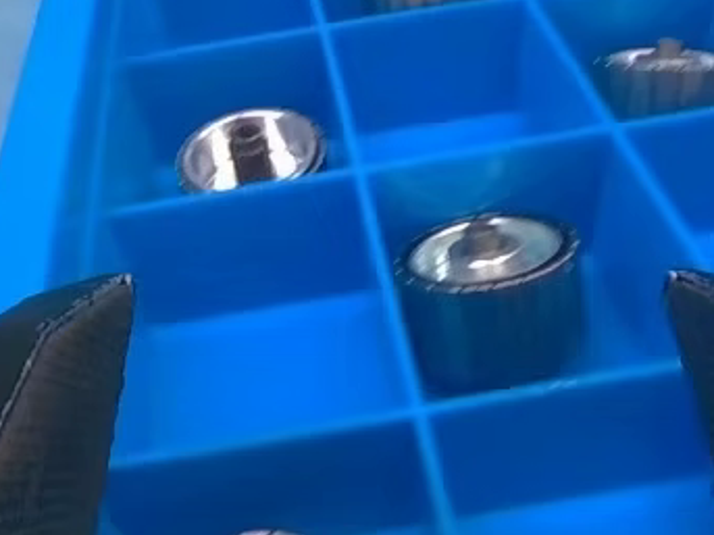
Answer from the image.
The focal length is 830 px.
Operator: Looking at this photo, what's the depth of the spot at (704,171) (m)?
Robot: About 0.178 m.
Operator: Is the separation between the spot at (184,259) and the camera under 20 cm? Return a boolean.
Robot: True
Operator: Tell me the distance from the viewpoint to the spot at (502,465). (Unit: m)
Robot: It's about 0.141 m away.
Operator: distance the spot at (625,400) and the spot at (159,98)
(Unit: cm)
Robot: About 13.2 cm.
